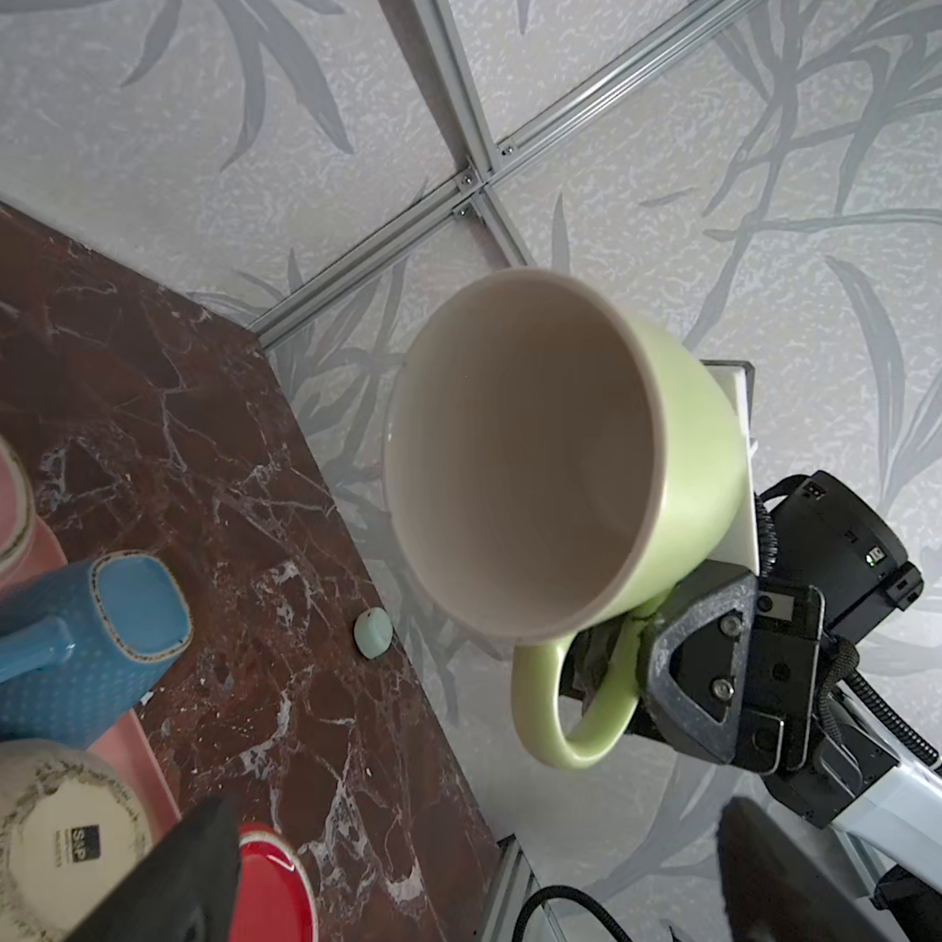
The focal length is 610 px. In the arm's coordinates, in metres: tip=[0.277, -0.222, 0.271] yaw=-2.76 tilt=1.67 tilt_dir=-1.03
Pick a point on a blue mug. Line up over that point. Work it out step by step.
Blue mug: at (47, 662)
Where the gripper would land: left of the picture
Gap right in the picture ≈ -0.046 m (as if seen from straight overhead; perspective puts the point's pixel right of the landing spot)
Gap up in the picture ≈ 0.137 m
Picture right, in the arm's axes = (cos(yaw), sin(yaw)) = (cos(-2.76), sin(-2.76)) = (-0.928, -0.372)
Picture up, in the arm's axes = (-sin(yaw), cos(yaw)) = (0.372, -0.928)
Move = gap right · picture right + gap up · picture up = -0.046 · (-0.928, -0.372) + 0.137 · (0.372, -0.928) = (0.094, -0.110) m
New position = tip + move = (0.277, -0.222) + (0.094, -0.110) = (0.371, -0.332) m
Length of the move = √(0.094² + (-0.110)²) = 0.145 m
Lined up to begin with (within 0.02 m)? 0.145 ≥ 0.02, so no
